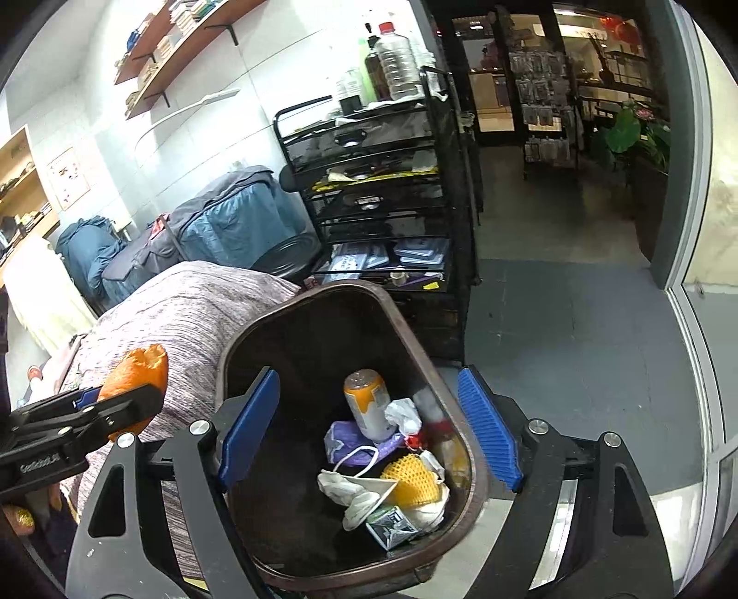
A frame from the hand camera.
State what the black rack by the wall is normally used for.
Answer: Storing and organising items
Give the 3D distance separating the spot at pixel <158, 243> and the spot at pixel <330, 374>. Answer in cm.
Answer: 79.8
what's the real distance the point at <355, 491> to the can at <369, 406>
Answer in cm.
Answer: 12.8
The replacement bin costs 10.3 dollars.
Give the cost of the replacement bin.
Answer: The replacement bin costs 10.3 dollars.
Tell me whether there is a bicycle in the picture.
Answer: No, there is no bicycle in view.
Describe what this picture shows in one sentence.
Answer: A gripper with blue pads is held over a dark bin containing a few pieces of rubbish, in a room with a black shelving rack, covered beds and an open doorway.
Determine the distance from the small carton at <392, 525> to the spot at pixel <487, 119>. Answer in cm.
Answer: 425.7
